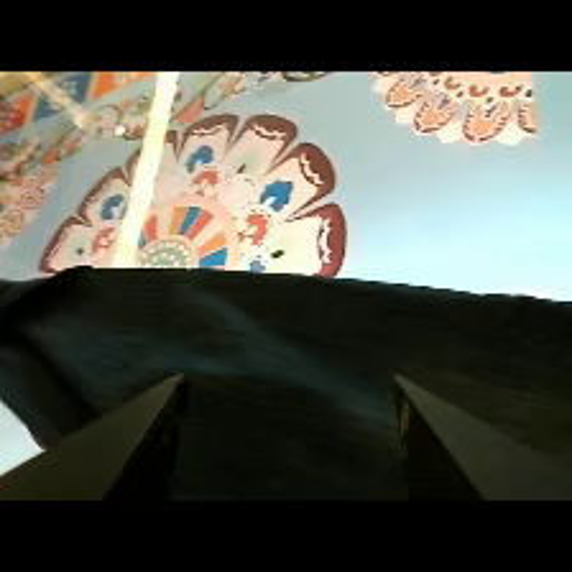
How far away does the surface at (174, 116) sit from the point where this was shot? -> Roughly 33 inches from the viewpoint.
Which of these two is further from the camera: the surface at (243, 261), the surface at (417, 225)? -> Farther: the surface at (243, 261)
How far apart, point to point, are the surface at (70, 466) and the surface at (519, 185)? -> Somewhere around 20 inches.
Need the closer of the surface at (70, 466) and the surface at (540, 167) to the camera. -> The surface at (70, 466), by the look of it.
